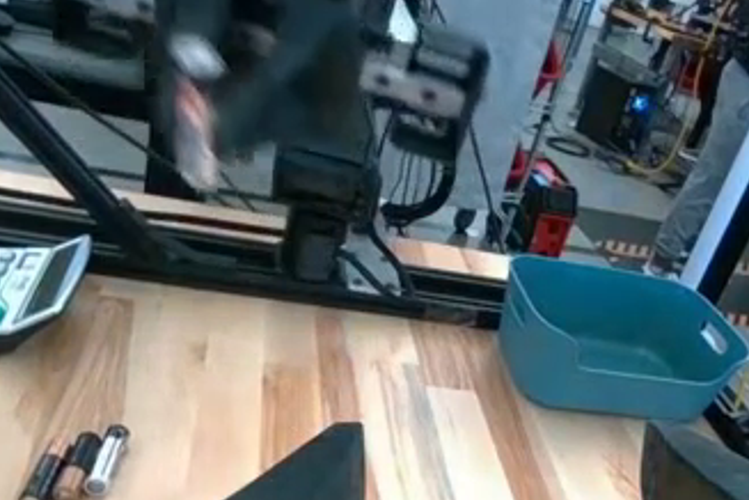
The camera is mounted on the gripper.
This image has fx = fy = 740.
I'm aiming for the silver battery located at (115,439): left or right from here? Left.
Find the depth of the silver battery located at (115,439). Around 450 mm.
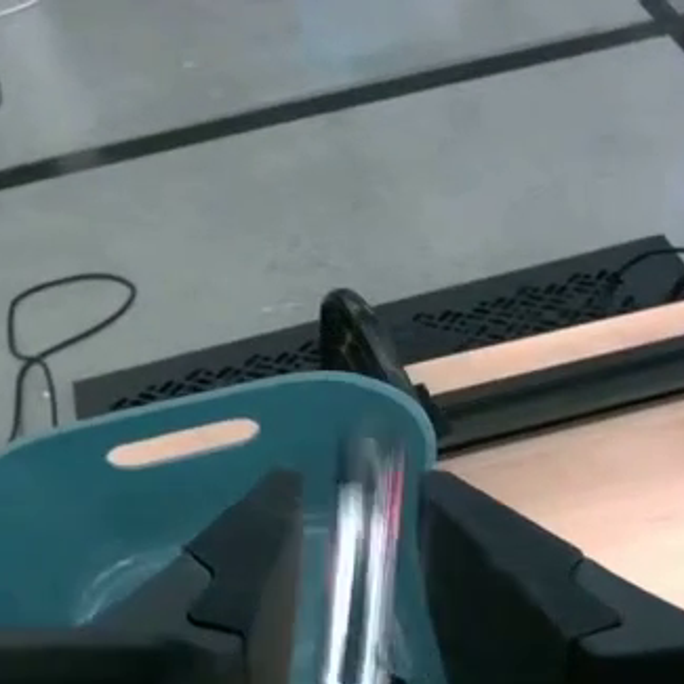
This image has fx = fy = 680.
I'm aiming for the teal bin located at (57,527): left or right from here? Left.
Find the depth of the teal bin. Around 215 mm.
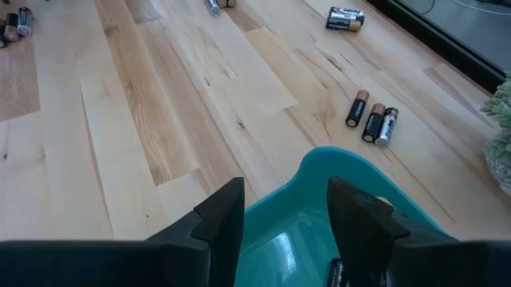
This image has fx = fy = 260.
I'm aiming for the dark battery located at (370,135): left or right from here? Right.
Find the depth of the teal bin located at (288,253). Around 206 mm.
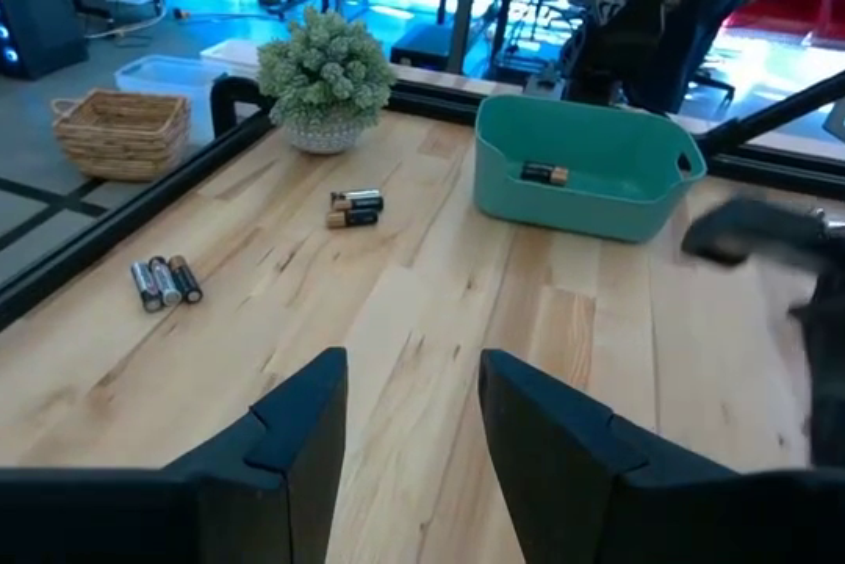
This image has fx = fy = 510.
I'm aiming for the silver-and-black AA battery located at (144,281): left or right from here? Left.
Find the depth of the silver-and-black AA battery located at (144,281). Around 391 mm.
